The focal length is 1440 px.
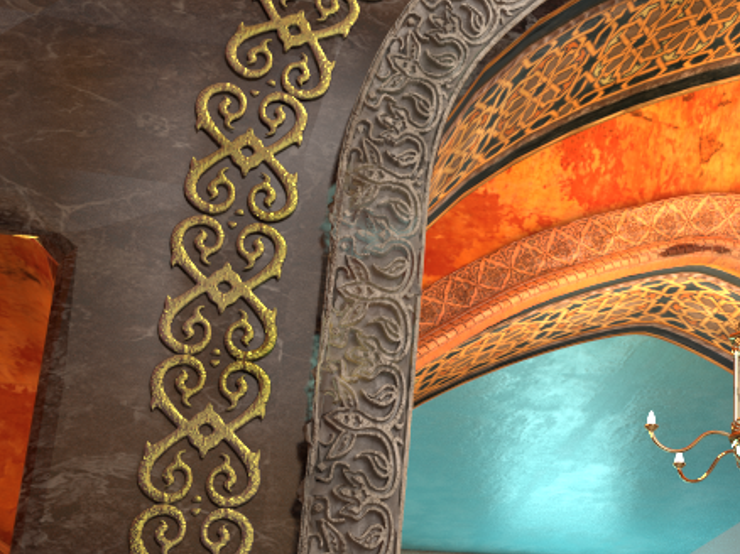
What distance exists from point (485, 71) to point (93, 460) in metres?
1.38

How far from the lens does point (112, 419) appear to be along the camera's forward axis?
3424 millimetres

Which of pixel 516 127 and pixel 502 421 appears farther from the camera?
pixel 502 421

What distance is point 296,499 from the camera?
11.2 feet

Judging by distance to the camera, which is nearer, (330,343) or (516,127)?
(330,343)

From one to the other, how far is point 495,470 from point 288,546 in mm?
8365

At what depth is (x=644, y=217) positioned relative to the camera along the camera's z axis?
23.7 ft

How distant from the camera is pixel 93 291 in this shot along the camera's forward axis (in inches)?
139

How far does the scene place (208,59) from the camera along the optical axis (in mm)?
3781

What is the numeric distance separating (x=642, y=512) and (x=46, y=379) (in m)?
9.85

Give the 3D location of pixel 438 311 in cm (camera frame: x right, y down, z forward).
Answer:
(32, 16, 706)

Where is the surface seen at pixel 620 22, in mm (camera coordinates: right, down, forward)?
(724, -773, 4405)

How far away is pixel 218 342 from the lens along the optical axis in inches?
139

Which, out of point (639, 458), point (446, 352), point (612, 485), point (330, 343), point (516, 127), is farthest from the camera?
point (612, 485)

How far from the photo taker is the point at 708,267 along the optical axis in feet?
24.4

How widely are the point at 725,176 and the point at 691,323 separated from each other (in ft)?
3.65

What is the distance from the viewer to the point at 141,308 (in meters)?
3.53

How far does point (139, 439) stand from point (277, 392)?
1.00ft

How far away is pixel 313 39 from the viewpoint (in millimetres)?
3827

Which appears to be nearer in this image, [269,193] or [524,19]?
[269,193]

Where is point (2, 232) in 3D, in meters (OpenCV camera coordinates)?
(-0.77, -0.09, 3.58)

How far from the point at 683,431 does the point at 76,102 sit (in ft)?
24.2

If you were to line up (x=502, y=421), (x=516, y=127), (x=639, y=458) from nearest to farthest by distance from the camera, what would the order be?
(x=516, y=127) → (x=502, y=421) → (x=639, y=458)
